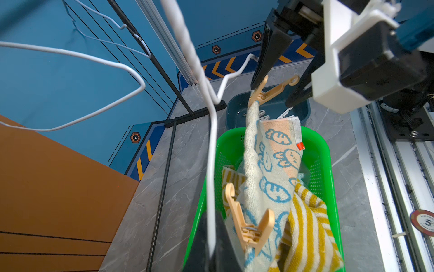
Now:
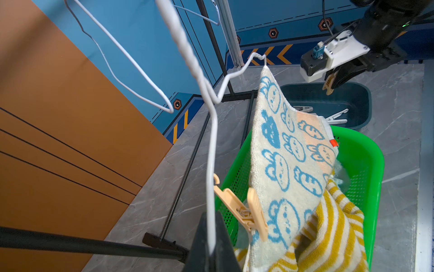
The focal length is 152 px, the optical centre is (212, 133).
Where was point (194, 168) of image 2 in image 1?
[167, 202]
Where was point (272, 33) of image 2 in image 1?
[215, 49]
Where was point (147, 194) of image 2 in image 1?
[118, 250]
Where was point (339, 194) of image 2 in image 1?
[303, 189]
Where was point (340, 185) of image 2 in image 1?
[302, 179]
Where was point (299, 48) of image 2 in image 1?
[242, 59]
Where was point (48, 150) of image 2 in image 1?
out of view
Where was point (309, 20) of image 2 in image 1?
[243, 35]
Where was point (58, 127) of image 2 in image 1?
out of view
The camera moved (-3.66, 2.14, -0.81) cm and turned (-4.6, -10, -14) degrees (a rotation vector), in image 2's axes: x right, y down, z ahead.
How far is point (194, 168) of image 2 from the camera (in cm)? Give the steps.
Match in image 1: (167, 202)
Lens distortion: small, but non-square pixels can throw off triangulation
Depth ≈ 56.5 cm
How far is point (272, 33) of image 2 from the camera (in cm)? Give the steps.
Match in image 1: (215, 49)
Lens distortion: small, but non-square pixels can throw off triangulation
Depth ≈ 70.5 cm
